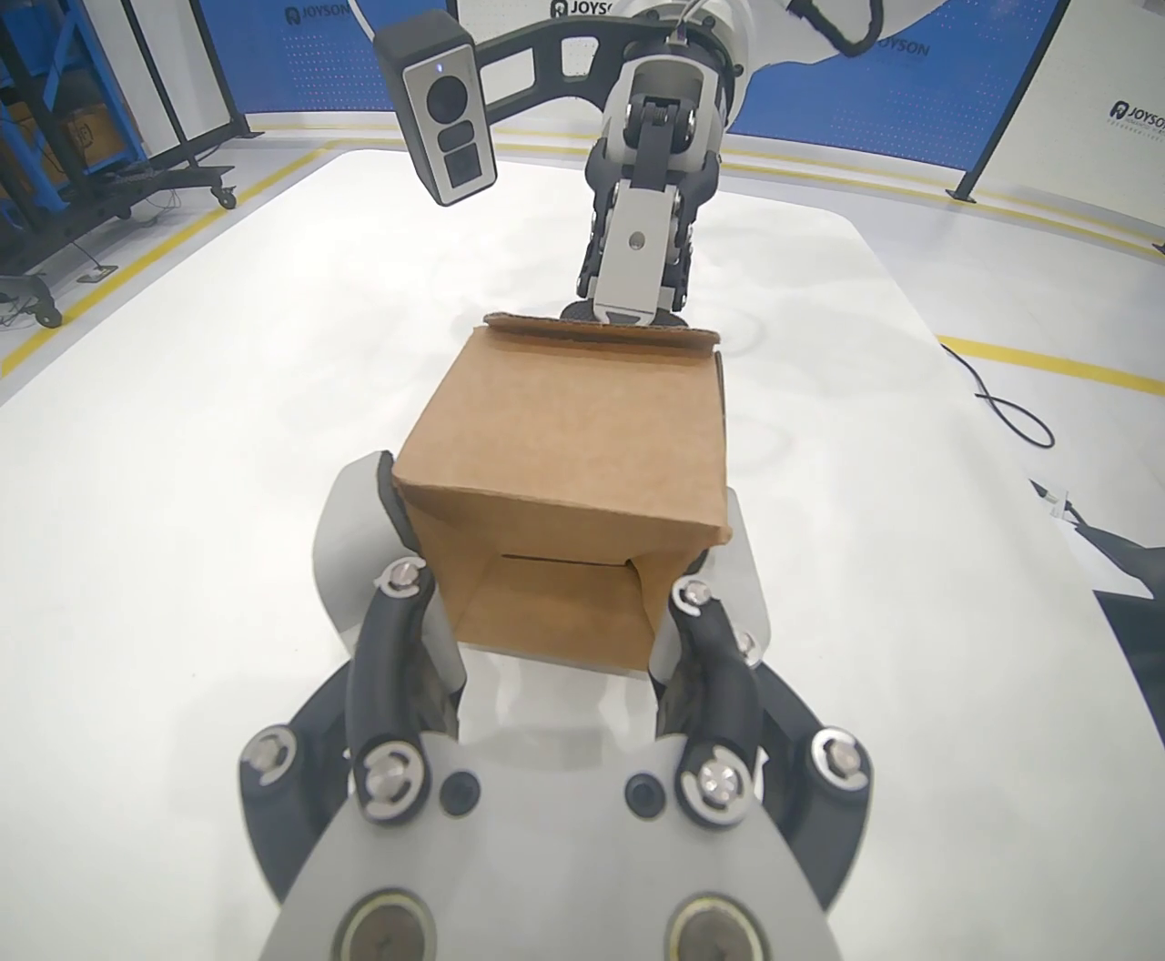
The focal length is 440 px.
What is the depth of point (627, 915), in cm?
4.7
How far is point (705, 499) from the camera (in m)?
0.100
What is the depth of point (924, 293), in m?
1.575
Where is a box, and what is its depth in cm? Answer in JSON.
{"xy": [560, 471], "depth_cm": 10.4}
